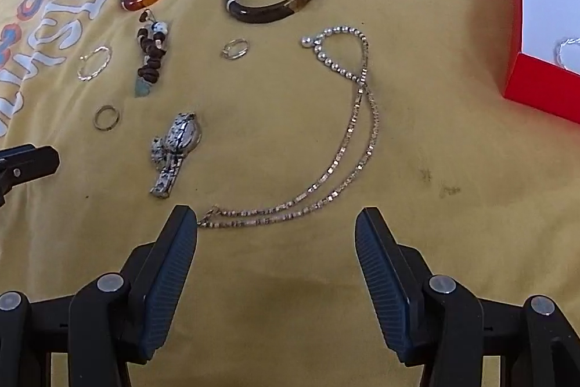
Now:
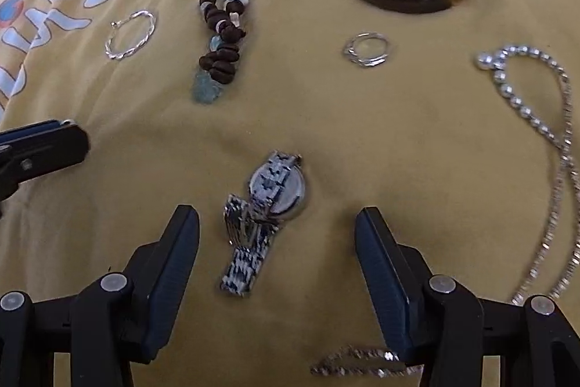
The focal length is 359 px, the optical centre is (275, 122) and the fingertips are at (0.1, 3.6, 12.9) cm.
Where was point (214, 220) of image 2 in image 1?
[147, 158]
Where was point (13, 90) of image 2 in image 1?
[13, 110]
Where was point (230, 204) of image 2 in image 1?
[153, 143]
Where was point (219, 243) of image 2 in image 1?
[149, 170]
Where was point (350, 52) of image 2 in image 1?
[225, 52]
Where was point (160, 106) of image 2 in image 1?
[115, 103]
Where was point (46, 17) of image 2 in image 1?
[31, 58]
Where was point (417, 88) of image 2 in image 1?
[264, 65]
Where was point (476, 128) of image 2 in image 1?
[299, 81]
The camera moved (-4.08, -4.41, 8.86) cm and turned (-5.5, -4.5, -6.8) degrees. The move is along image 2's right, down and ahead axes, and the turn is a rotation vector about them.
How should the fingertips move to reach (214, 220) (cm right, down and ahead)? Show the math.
In image 1: (147, 158)
Lens distortion: small
Without the rotation = (147, 158) rotated by (5.5, 4.5, 6.8) degrees = (177, 110)
Disparity in y = 110 - 220 = -110 px
Pixels from centre = 110 - 122 = -12 px
Depth = (focal length · move down - pixels from centre · move ahead) / disparity = (359 · (-4.41) - (-12) · 8.86) / (-110) = (-1583.19 - (-106.32)) / (-110) = -1476.87 / (-110) = 13.4 cm
Right of the camera ≈ -2.4 cm
Down from the camera ≈ 3.8 cm
Offset = (right, down, depth) - fingertips = (-2.4, 3.8, 13.4) - (0.1, 3.6, 12.9) = (-2.5, 0.2, 0.5) cm
Between the fingers? maybe
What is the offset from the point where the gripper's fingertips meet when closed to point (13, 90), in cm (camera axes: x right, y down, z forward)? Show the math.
In image 1: (13, 110)
Lens distortion: too large to triangulate
Depth ≈ 20.0 cm
Right of the camera ≈ -18.2 cm
Down from the camera ≈ -2.3 cm
Offset = (right, down, depth) - fingertips = (-18.2, -2.3, 20.0) - (0.1, 3.6, 12.9) = (-18.3, -5.9, 7.1) cm
Between the fingers? no
